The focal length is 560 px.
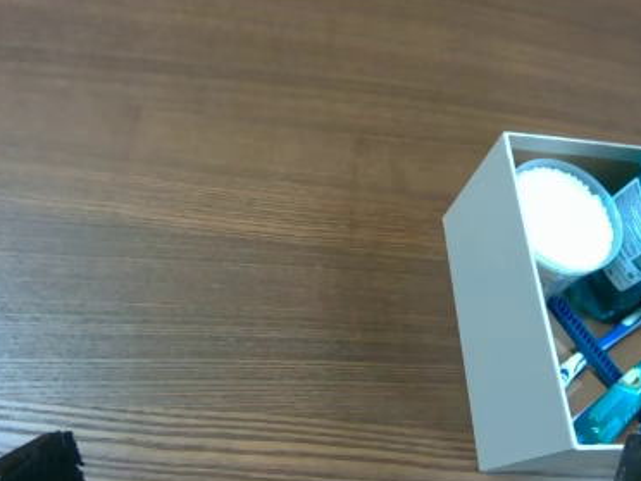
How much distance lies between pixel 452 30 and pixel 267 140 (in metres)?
0.227

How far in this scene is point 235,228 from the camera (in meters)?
0.386

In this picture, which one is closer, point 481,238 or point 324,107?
point 481,238

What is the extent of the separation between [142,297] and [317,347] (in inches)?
4.49

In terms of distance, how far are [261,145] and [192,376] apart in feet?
0.587

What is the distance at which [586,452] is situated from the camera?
252 mm

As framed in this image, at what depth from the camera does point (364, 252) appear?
1.296 feet

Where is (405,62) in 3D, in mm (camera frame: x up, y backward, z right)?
(155, -494, 75)

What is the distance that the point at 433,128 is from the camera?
18.25 inches

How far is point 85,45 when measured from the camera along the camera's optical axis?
0.441 meters

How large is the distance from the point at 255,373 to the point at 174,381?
0.048 m

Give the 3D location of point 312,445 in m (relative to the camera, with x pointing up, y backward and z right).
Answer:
(-0.122, -0.327, -0.004)

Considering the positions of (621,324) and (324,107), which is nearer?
(621,324)

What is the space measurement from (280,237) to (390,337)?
0.333ft

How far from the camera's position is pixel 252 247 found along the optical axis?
38.2cm

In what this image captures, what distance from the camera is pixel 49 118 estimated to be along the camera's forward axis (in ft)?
1.325

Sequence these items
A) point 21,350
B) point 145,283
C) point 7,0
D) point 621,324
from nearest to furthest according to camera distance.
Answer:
point 21,350 → point 145,283 → point 621,324 → point 7,0

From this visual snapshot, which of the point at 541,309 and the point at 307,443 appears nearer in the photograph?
the point at 541,309

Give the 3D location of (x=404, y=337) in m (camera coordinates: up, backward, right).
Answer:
(-0.065, -0.369, 0.056)

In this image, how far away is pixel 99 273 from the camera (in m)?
0.355

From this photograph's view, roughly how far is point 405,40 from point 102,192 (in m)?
0.295

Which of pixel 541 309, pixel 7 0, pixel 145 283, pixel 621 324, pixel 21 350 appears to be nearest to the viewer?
pixel 541 309

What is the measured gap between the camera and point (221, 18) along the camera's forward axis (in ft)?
1.573
